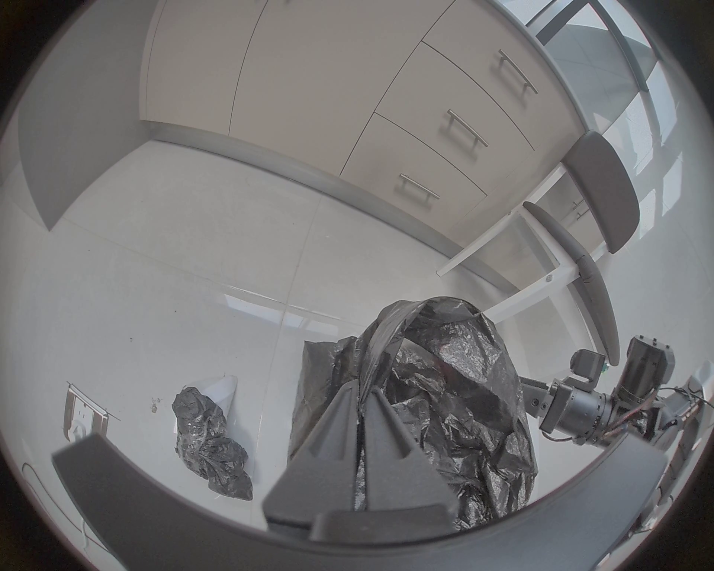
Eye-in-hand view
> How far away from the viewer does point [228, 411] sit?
approx. 23.4 centimetres
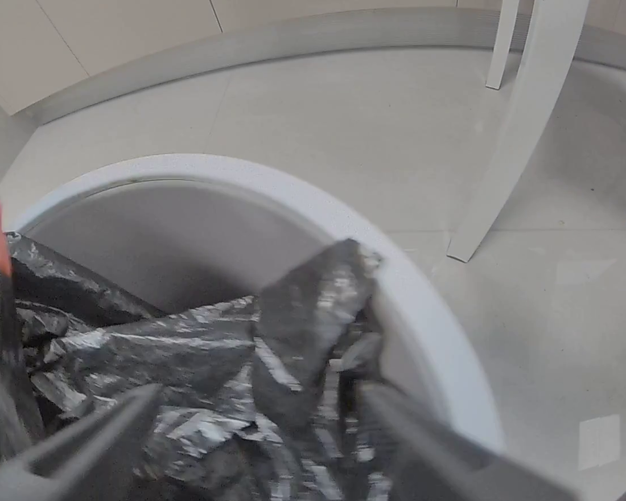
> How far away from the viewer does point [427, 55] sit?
approx. 53.9 centimetres
